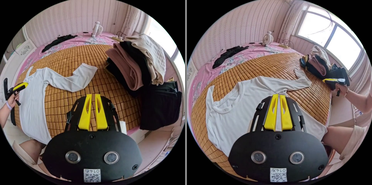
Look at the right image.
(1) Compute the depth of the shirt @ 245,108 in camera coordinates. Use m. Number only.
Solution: 0.277
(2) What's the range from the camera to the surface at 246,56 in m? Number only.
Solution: 0.591
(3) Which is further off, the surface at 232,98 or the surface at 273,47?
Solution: surface at 273,47
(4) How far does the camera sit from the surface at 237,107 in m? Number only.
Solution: 0.265
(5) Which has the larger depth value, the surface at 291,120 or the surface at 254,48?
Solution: surface at 254,48
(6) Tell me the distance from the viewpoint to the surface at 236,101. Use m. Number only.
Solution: 0.281
